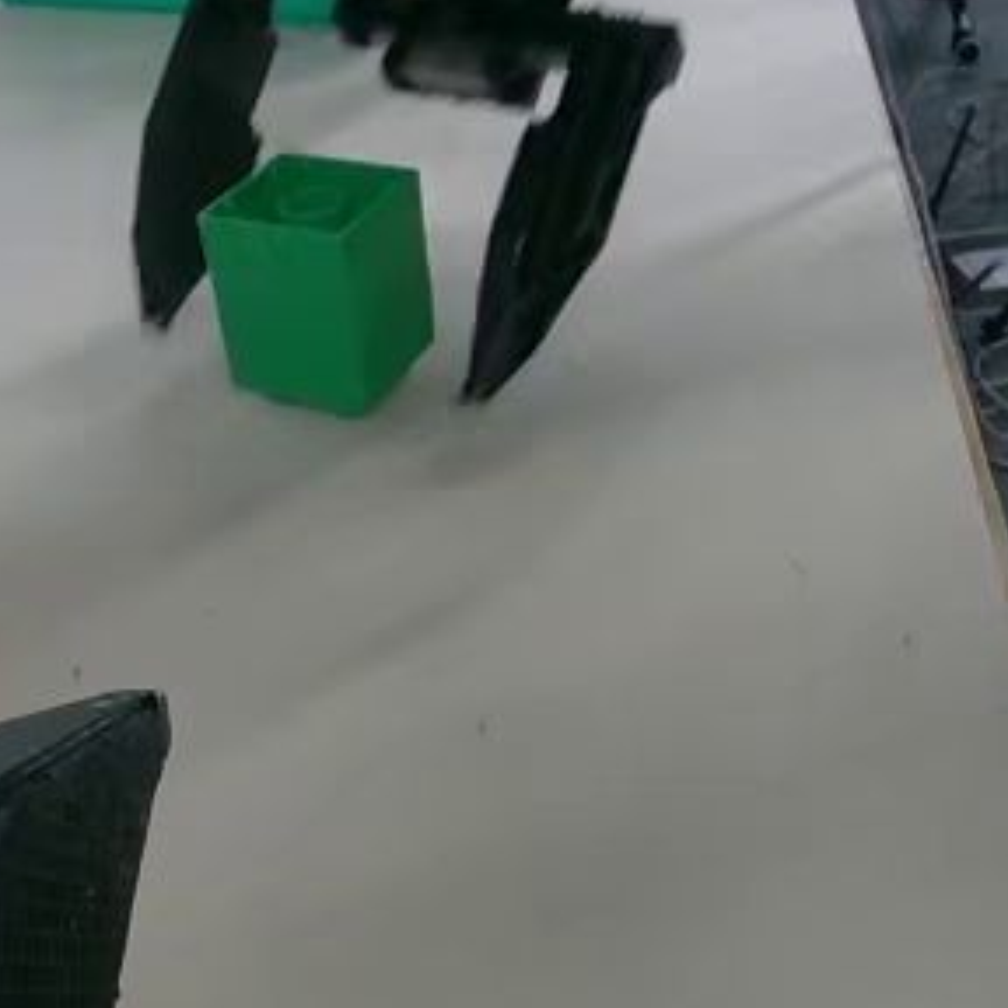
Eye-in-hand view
<question>What's the minimum gripper opening that fits around the green block seen at 316,264? [mm] Format: JSON</question>
<answer>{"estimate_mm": 44}</answer>
<question>distance camera the green block seen at 316,264
[mm] Format: JSON</question>
<answer>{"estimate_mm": 277}</answer>
